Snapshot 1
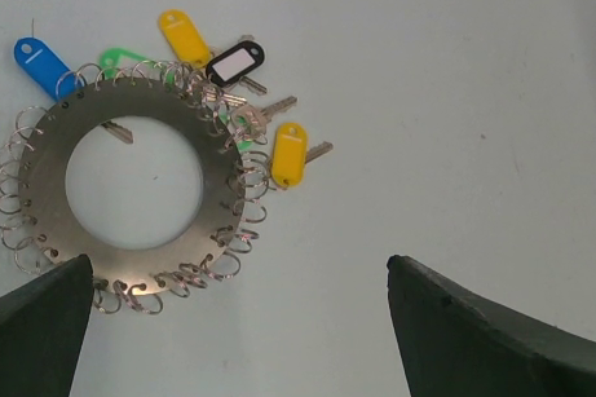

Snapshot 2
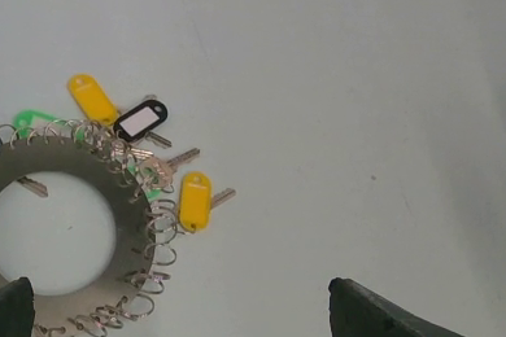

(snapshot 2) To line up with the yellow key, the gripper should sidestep left.
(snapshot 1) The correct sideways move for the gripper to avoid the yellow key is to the right.
